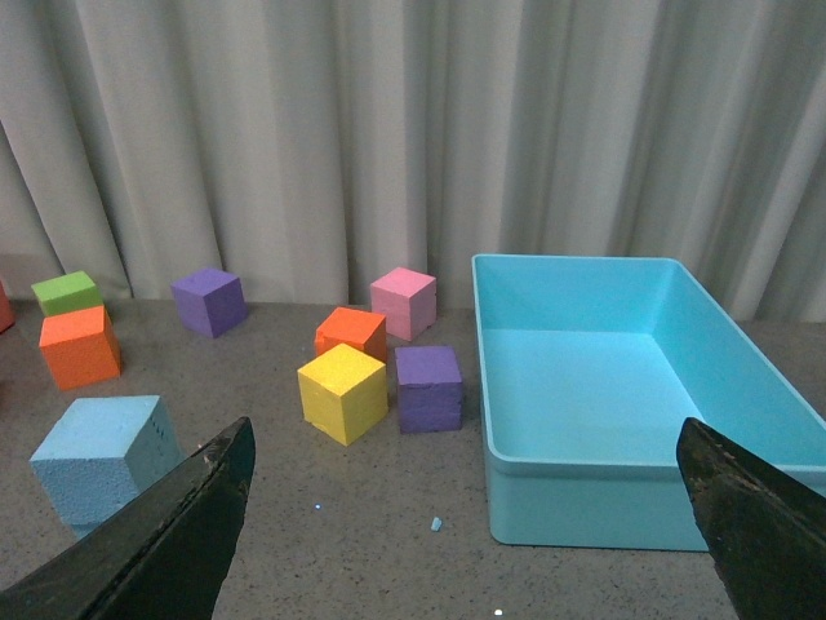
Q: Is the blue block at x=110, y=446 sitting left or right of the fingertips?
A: left
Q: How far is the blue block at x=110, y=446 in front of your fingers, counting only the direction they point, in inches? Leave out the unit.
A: 6.2
